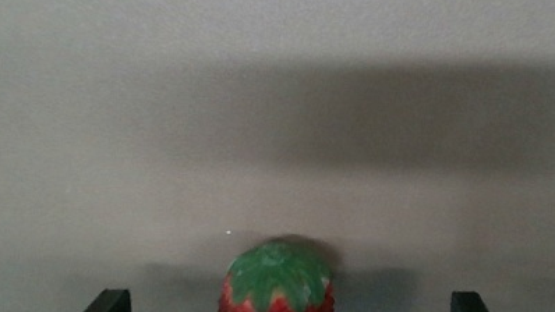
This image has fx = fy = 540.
<question>the strawberry at (276, 300) less than 0.5 inches from the end effector fingertips
a: Yes
b: No</question>
<answer>b: No</answer>
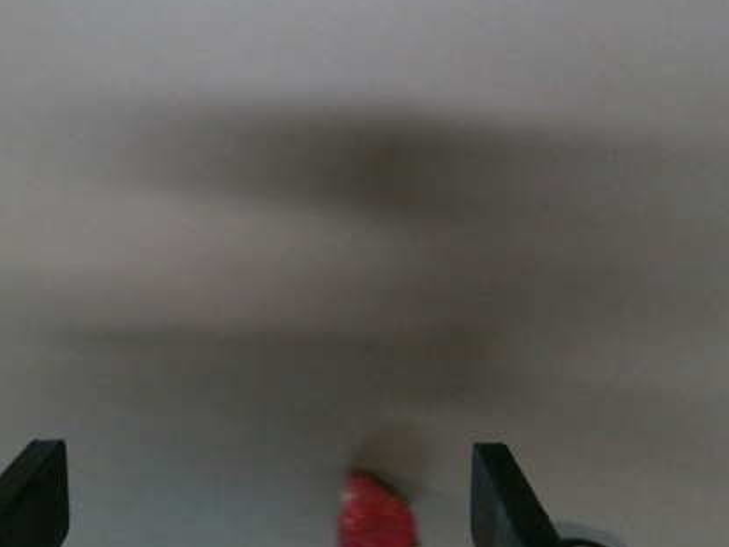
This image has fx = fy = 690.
<question>the strawberry at (376, 535) less than 9 inches from the end effector fingertips
a: Yes
b: No</question>
<answer>a: Yes</answer>
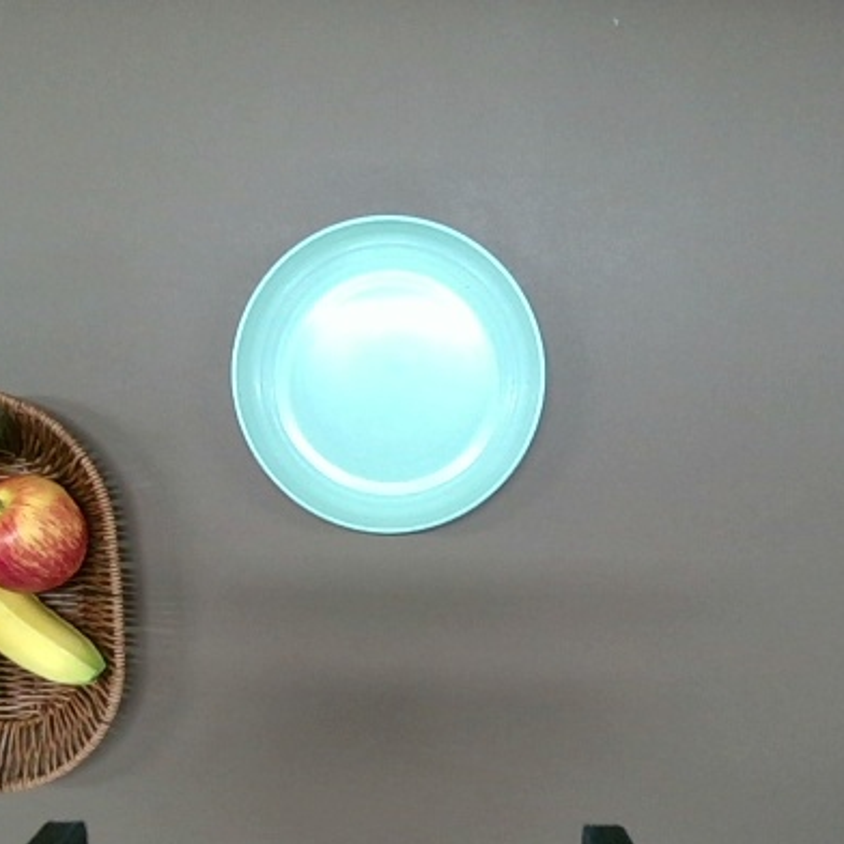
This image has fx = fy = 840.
<question>the plate at (390, 360) less than 20 inches from the end effector fingertips
a: No
b: Yes</question>
<answer>b: Yes</answer>
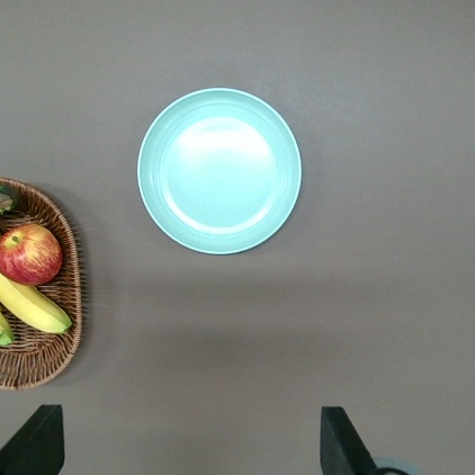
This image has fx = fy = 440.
<question>the plate at (218, 163) less than 30 inches from the end effector fingertips
a: No
b: Yes</question>
<answer>b: Yes</answer>
